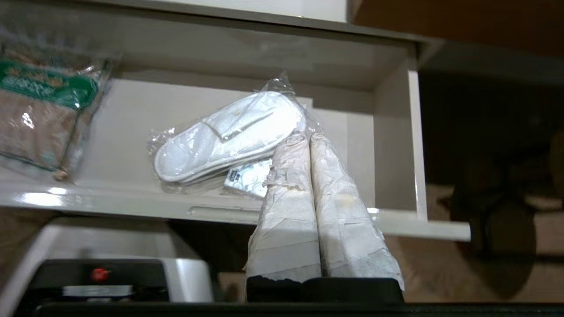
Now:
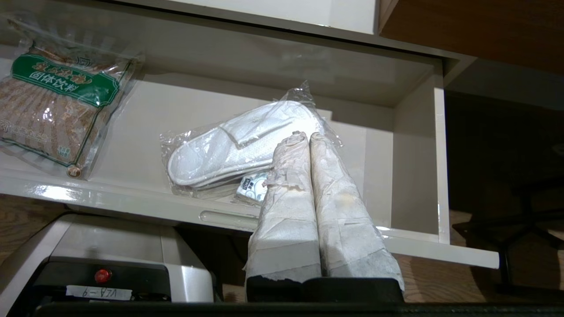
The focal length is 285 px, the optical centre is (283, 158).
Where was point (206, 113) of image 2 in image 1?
[188, 108]
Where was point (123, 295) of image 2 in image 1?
[122, 291]
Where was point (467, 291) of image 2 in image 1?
[451, 262]
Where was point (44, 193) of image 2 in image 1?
[32, 200]
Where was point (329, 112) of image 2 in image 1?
[310, 100]
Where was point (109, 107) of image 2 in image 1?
[89, 108]
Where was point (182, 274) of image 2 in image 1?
[178, 267]
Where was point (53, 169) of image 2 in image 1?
[38, 175]
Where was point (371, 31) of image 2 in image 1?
[344, 20]
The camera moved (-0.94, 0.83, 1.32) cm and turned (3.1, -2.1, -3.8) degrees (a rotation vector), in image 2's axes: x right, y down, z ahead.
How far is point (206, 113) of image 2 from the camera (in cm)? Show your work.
Match in image 1: (188, 108)
Lens distortion: small
Corrected for the turn = (188, 108) rotated by (-3.1, 2.1, 3.8) degrees = (203, 119)
Parallax in y = 119 − 113 = 6 px, too small to triangulate
Depth ≈ 52.7 cm
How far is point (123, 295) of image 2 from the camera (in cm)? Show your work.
Match in image 1: (122, 291)
Lens distortion: small
Corrected for the turn = (122, 291) rotated by (-3.1, 2.1, 3.8) degrees = (123, 296)
Parallax in y = 296 − 295 = 1 px, too small to triangulate
Depth ≈ 55.1 cm
